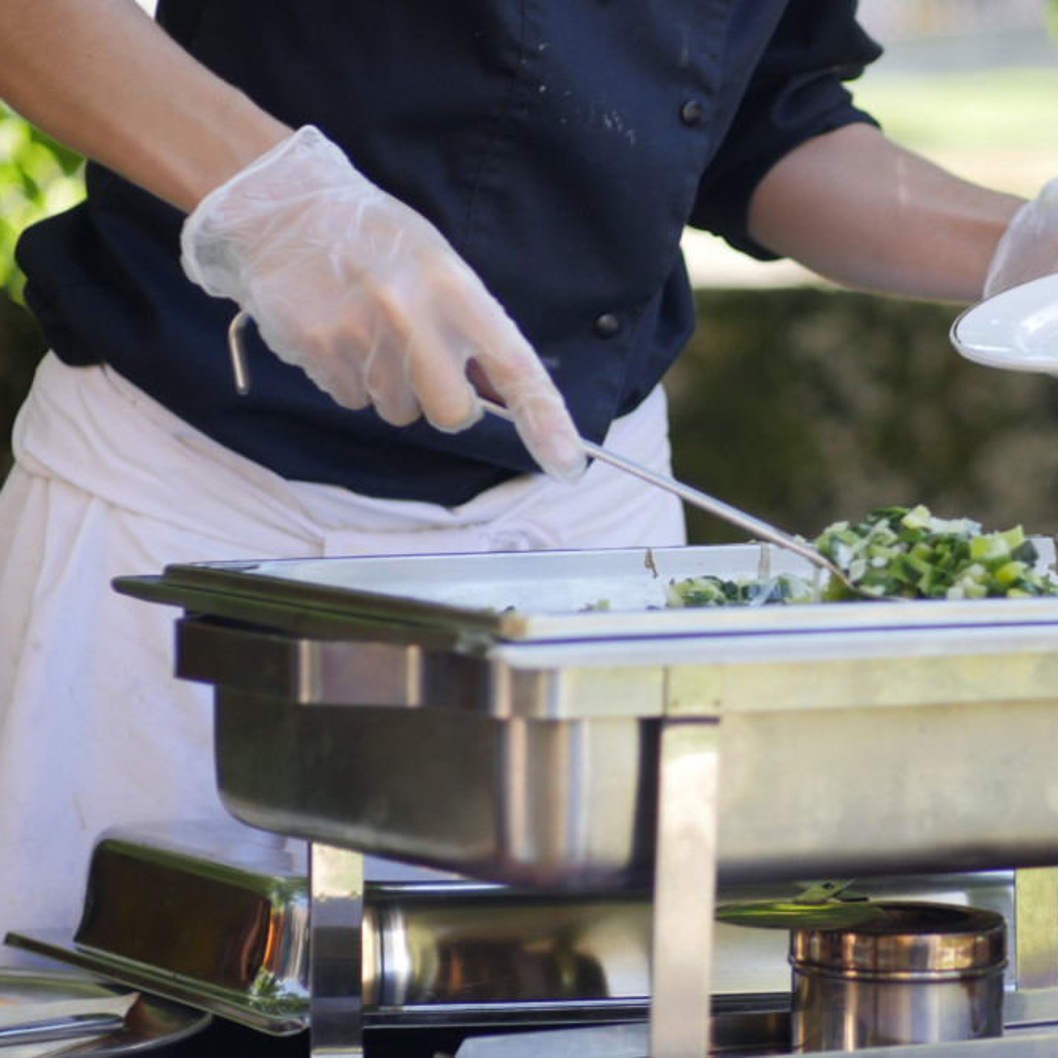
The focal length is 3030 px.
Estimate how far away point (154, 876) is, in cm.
141.0
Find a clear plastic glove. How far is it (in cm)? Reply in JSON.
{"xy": [369, 297], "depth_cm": 136.6}
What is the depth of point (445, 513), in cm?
171.6
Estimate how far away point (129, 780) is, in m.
1.657
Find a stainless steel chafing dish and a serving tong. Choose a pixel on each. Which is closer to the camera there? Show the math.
Stainless steel chafing dish: pixel (868, 712), depth ≈ 118.2 cm
Serving tong: pixel (613, 461), depth ≈ 131.8 cm
Comparison: 118.2 < 131.8
Closer: stainless steel chafing dish
